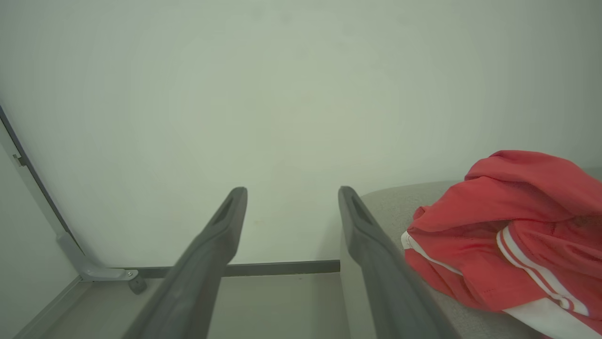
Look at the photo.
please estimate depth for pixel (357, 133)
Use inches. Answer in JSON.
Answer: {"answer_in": 21.7}
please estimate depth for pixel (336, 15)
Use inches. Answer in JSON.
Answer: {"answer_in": 17.7}
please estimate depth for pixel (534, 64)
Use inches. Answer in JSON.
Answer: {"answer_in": 17.7}
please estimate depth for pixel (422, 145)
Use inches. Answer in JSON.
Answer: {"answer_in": 21.6}
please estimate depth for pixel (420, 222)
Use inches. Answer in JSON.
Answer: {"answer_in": 10.3}
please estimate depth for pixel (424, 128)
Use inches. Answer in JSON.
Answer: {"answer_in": 20.9}
